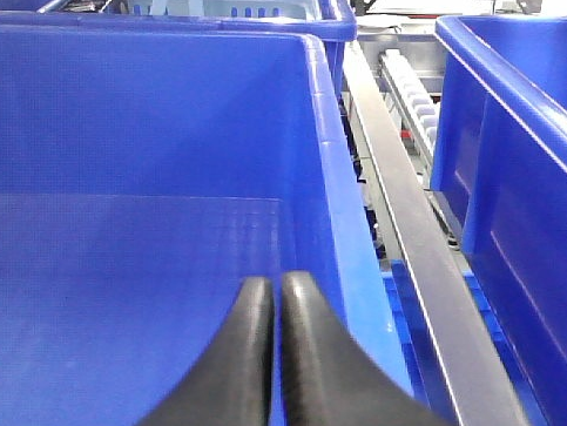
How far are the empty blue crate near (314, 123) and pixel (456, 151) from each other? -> Approx. 215 millimeters.
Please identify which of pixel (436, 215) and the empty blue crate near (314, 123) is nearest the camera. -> The empty blue crate near (314, 123).
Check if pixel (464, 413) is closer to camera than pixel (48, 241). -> Yes.
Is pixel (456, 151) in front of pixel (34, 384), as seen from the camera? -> No.
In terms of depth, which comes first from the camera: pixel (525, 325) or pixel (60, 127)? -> Pixel (525, 325).
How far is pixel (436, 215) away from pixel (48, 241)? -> Approx. 331 millimeters.
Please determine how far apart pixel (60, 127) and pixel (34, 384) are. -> Approx. 233 millimeters.
